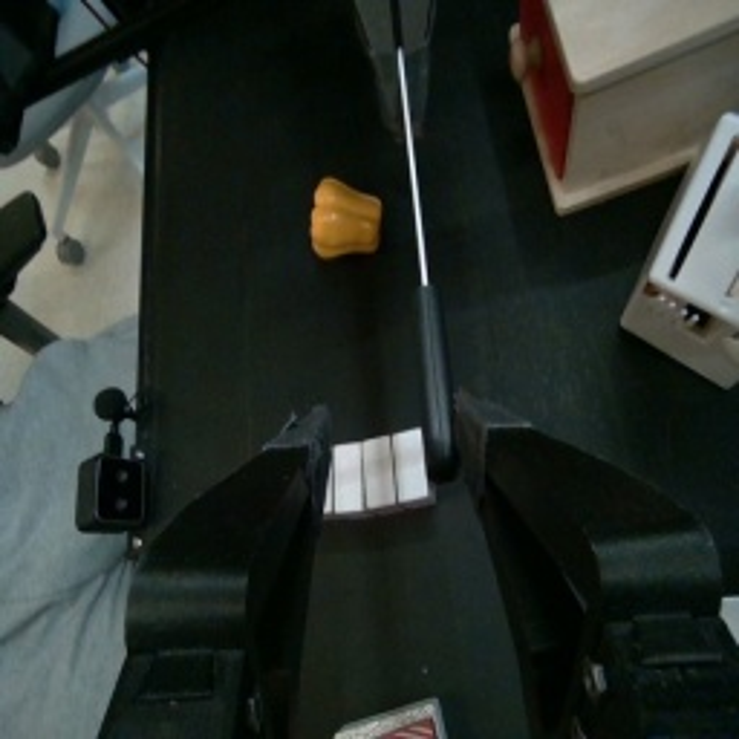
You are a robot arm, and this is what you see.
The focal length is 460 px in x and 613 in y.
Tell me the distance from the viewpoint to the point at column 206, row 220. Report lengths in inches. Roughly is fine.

~18 inches

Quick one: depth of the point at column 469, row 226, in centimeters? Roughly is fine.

~37 centimeters

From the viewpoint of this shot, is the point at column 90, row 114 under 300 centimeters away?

yep

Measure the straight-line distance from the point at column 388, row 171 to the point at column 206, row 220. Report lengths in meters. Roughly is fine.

~0.19 meters

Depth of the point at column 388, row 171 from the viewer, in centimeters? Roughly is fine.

~40 centimeters

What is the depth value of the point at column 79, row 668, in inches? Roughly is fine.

~21 inches

